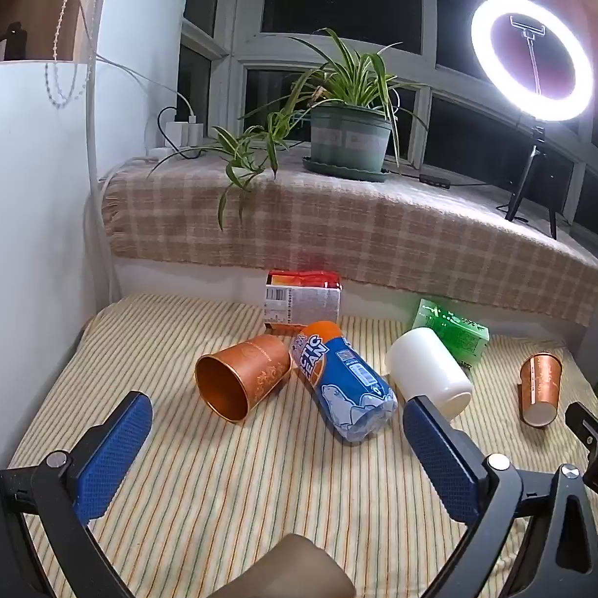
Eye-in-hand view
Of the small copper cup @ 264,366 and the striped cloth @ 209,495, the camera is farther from the small copper cup.
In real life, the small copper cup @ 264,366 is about 102 mm long.
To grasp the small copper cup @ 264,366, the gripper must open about 60 mm.
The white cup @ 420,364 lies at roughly 291 mm from the camera.
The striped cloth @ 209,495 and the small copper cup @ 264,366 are 134 mm apart.
